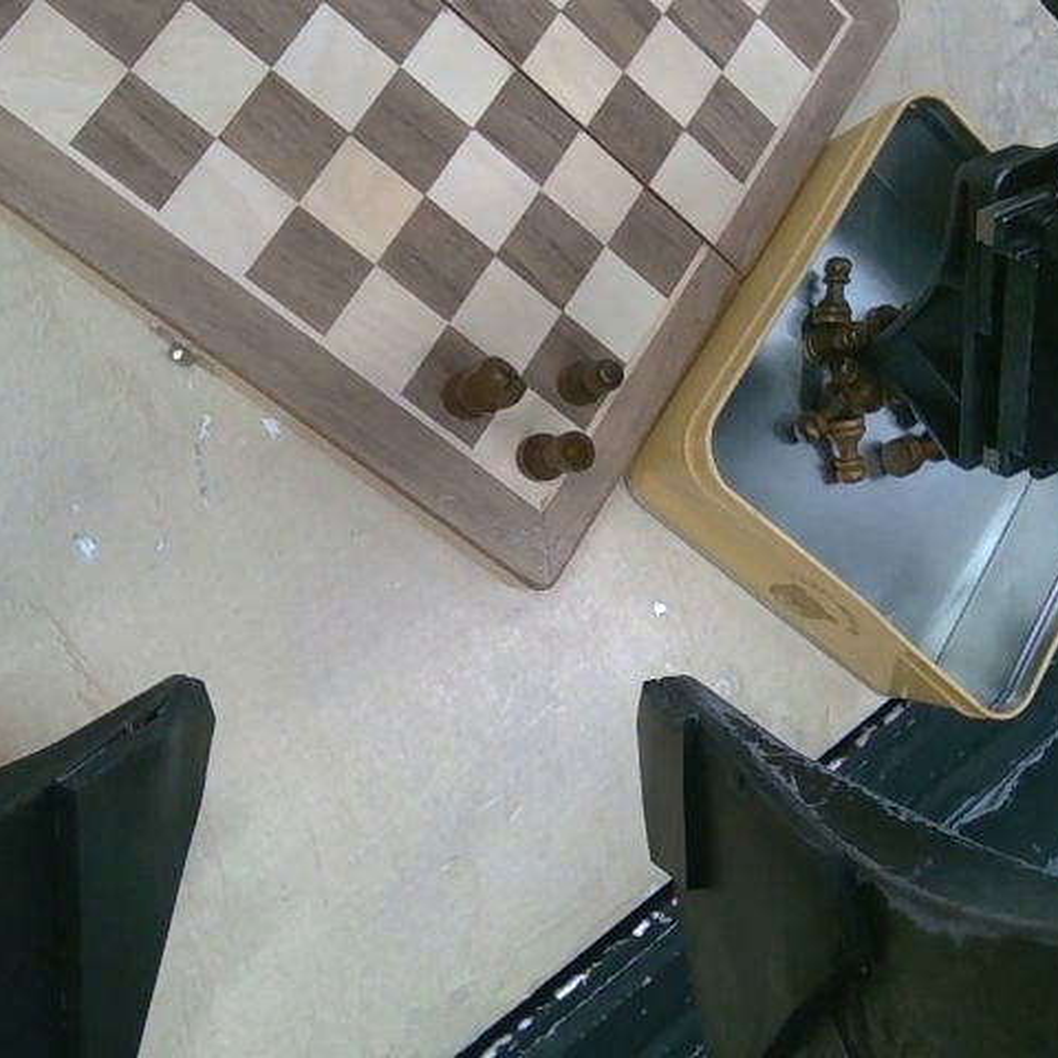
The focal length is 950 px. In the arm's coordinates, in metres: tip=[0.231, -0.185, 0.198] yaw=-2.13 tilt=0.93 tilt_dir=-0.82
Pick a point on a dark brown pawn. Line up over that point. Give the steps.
Dark brown pawn: pixel (552, 457)
Going straight down, the gripper lands at: (276, 637)
Offset right in the image ≈ 0.079 m
Offset up in the image ≈ 0.060 m
Image right, in the arm's axes = (cos(yaw), sin(yaw)) = (cos(-2.13), sin(-2.13)) = (-0.531, -0.848)
Image up, in the arm's axes = (-sin(yaw), cos(yaw)) = (0.848, -0.531)
Move = offset right · image right + offset up · image up = 0.079 · (-0.531, -0.848) + 0.060 · (0.848, -0.531) = (0.009, -0.099) m
Goal = tip + move = (0.231, -0.185) + (0.009, -0.099) = (0.240, -0.284) m
Length of the move = √(0.009² + (-0.099)²) = 0.099 m
Already lined up (within 0.02 m)? 0.099 ≥ 0.02, so no
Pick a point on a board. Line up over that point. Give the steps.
Board: pixel (305, 164)
Going straight down, the gripper lands at: (276, 637)
Offset right in the image ≈ 0.001 m
Offset up in the image ≈ 0.151 m
Image right, in the arm's axes = (cos(yaw), sin(yaw)) = (cos(-2.13), sin(-2.13)) = (-0.531, -0.848)
Image up, in the arm's axes = (-sin(yaw), cos(yaw)) = (0.848, -0.531)
Move = offset right · image right + offset up · image up = 0.001 · (-0.531, -0.848) + 0.151 · (0.848, -0.531) = (0.128, -0.081) m
Goal = tip + move = (0.231, -0.185) + (0.128, -0.081) = (0.359, -0.266) m
Length of the move = √(0.128² + (-0.081)²) = 0.151 m
Already lined up (within 0.02 m)? 0.151 ≥ 0.02, so no
